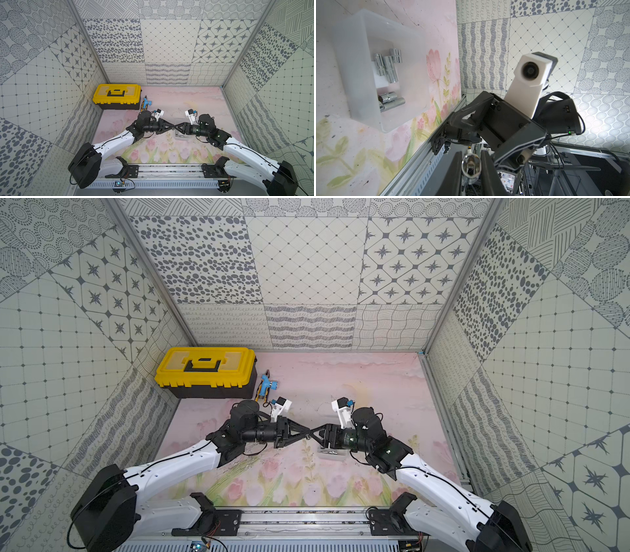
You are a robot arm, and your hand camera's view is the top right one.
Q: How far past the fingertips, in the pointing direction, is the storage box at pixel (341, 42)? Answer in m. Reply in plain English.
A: The forward distance from the fingertips along the tool axis to the storage box at pixel (341, 42) is 0.098 m.
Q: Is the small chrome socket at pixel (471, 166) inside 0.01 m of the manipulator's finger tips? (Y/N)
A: N.
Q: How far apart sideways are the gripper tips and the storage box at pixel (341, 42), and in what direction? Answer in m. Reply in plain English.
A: In the left-right direction, the storage box at pixel (341, 42) is displaced from the claw by 0.172 m to the left.
